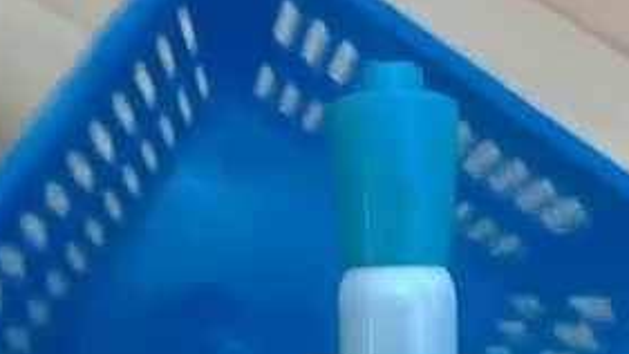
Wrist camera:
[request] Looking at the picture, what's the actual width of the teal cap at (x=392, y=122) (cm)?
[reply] About 1.6cm.
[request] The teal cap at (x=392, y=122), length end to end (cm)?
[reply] About 2.6cm.
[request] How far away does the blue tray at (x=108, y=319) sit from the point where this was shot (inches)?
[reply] About 6.8in.
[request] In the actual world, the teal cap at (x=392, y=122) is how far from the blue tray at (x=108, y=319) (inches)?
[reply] About 4.1in.
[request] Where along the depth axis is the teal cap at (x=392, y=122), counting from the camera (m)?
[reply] About 0.091m.
